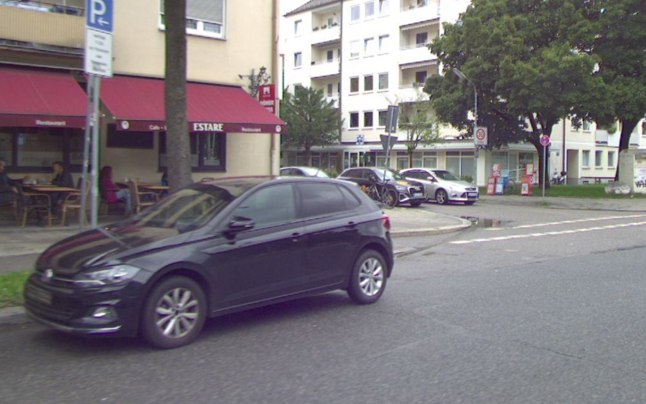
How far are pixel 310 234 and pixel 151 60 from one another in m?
11.4

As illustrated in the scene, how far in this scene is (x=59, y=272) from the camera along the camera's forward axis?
572 centimetres

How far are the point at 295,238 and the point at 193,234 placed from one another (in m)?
1.11

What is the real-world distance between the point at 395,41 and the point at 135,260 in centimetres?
4700

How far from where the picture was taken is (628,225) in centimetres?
1723

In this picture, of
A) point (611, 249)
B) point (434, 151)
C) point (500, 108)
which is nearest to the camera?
point (611, 249)

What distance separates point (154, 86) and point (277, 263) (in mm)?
10484

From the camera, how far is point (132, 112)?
14101 millimetres

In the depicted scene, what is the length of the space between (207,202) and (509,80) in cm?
2466

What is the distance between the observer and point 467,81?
32323 mm

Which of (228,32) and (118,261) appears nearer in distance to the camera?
(118,261)

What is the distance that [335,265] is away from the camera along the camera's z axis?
7.06 metres

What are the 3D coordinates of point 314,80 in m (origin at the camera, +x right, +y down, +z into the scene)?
(-0.68, -10.83, 59.08)

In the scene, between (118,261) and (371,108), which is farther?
(371,108)

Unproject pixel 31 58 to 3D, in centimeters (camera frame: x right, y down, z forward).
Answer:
(-656, -312, 1476)

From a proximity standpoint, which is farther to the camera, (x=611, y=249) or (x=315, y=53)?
(x=315, y=53)

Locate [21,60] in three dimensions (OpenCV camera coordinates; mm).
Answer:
(-6692, -3051, 14594)

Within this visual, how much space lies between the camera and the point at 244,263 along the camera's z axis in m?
6.14

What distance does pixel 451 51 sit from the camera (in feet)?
111

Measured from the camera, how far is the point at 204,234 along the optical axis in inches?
231

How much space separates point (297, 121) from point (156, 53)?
33.4 m

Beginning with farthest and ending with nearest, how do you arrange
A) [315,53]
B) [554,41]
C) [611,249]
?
[315,53] → [554,41] → [611,249]

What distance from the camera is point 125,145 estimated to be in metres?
16.2
